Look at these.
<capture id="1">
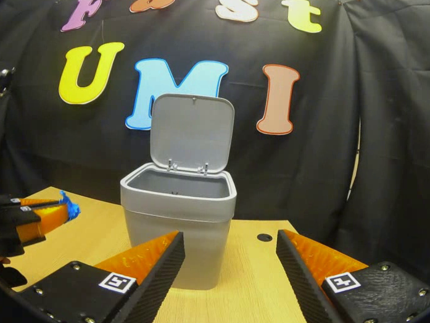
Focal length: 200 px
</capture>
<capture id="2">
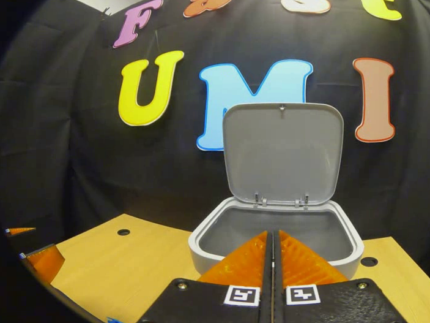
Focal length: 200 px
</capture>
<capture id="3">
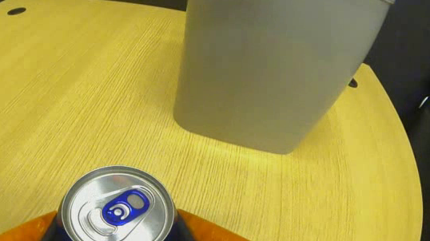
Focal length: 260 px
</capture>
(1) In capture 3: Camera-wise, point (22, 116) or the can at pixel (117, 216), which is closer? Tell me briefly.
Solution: Closer: the can at pixel (117, 216)
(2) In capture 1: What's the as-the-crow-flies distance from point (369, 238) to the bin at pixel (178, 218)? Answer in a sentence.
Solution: They're about 740 mm apart.
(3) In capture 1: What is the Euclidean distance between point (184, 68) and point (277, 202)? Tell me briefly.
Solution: Around 713 mm, point to point.
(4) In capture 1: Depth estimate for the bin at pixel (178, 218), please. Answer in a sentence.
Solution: Its depth is about 304 mm.
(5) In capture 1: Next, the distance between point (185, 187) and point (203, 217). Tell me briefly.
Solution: Around 198 mm, point to point.
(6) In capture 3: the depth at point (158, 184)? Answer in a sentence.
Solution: I'd say 138 mm.
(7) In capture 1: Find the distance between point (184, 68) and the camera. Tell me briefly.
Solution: Somewhere near 617 mm.
